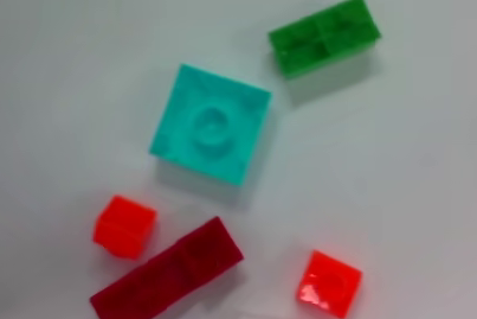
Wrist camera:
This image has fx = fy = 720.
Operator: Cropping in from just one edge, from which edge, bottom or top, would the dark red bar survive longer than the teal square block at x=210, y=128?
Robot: Top
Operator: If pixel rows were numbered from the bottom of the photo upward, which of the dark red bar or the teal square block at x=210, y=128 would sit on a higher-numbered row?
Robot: The teal square block
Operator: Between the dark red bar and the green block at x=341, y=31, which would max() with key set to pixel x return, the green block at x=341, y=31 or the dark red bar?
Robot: The green block
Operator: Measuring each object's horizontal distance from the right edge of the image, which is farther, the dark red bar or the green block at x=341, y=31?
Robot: The dark red bar
